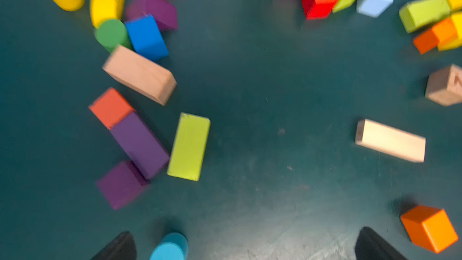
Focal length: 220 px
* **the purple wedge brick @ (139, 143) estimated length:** 61 mm
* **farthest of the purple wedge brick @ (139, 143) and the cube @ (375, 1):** the cube
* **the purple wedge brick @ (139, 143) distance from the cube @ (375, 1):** 311 mm
